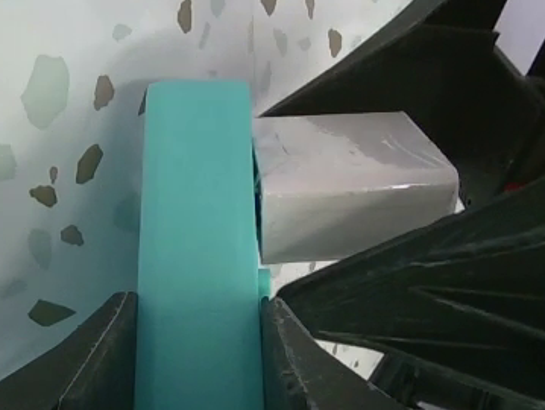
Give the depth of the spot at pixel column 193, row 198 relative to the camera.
15.2 cm
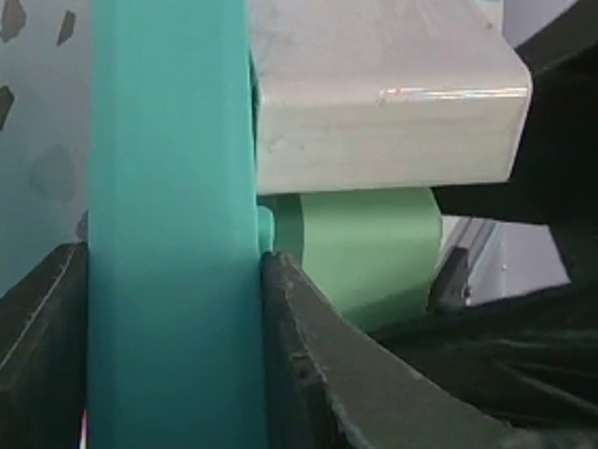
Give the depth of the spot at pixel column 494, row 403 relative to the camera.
18.8 cm
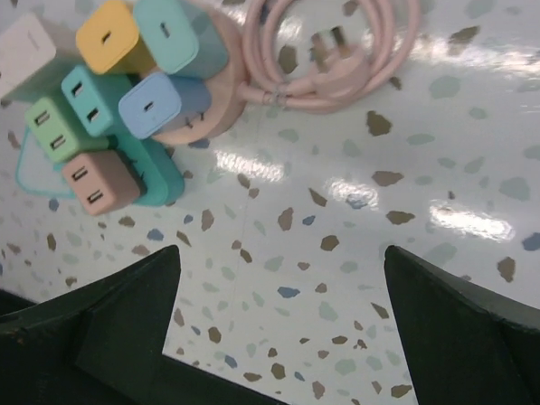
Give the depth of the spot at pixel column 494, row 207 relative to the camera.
23.2 cm
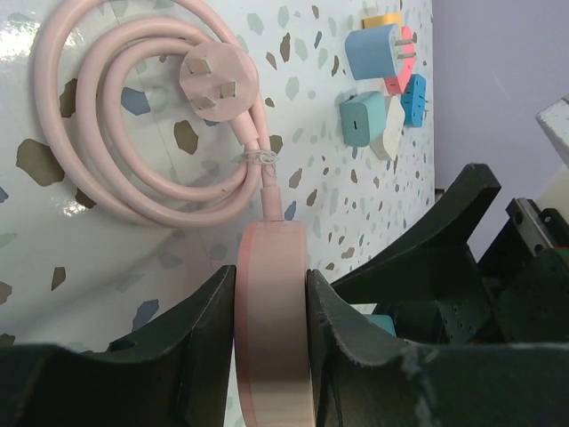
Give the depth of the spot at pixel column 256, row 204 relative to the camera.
24.2 cm
